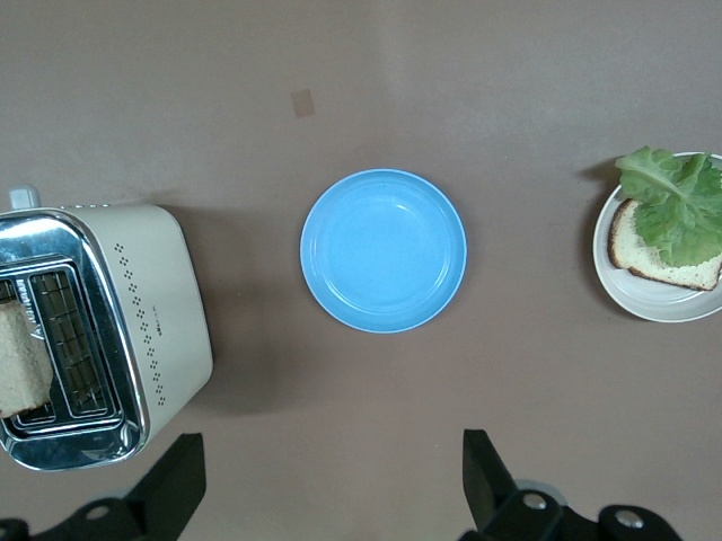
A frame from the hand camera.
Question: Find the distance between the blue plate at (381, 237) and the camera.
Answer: 21.1 in

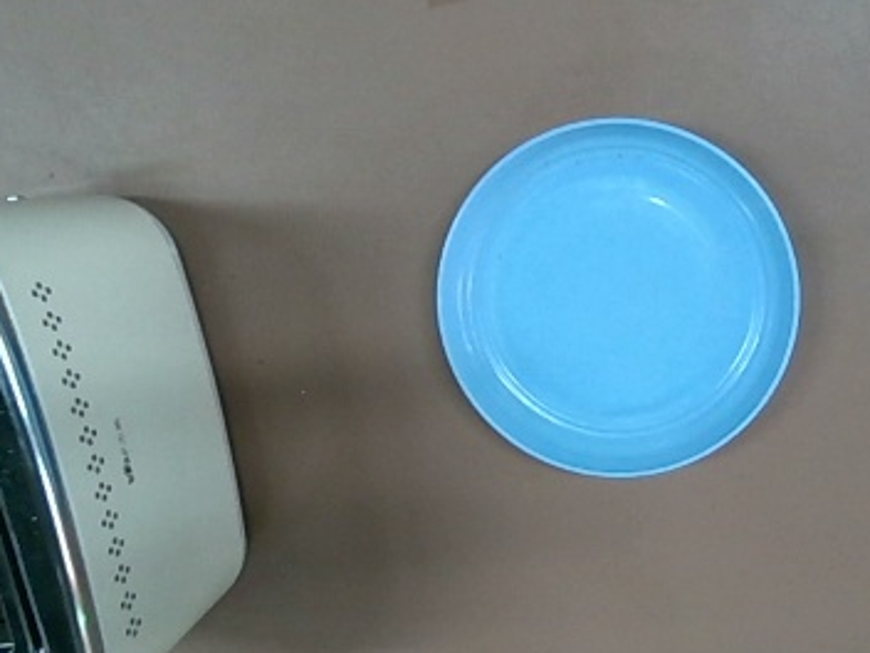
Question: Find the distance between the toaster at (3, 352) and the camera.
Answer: 15.2 in

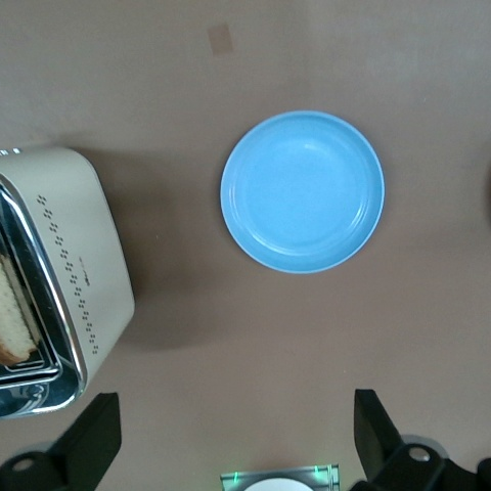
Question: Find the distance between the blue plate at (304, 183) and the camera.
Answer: 19.4 in

